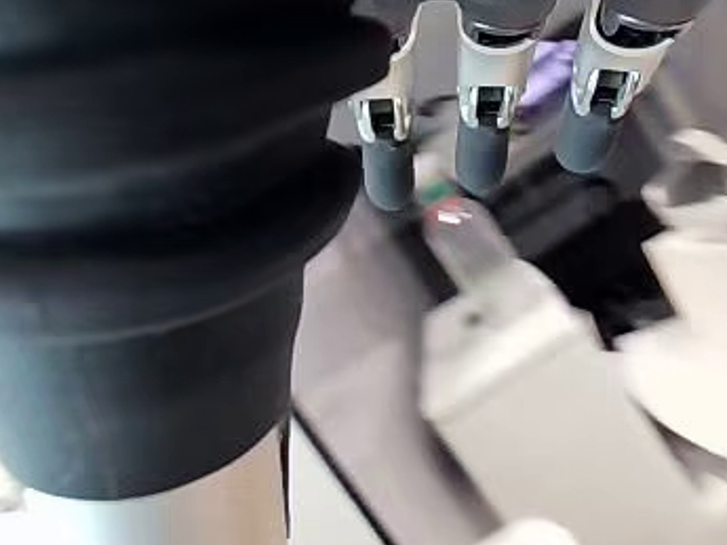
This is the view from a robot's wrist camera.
Pick the nearer of pixel (325,114) and pixel (241,508). -> Pixel (325,114)
I'm trying to tell which is farther from the camera, pixel (237,529) or pixel (498,472). -> Pixel (498,472)
Need the farther of pixel (340,190) and pixel (565,426) from the camera. -> Pixel (565,426)
how far away is pixel (163,352) from the camera in this shot
(Unit: cm) Round it. -> 7 centimeters
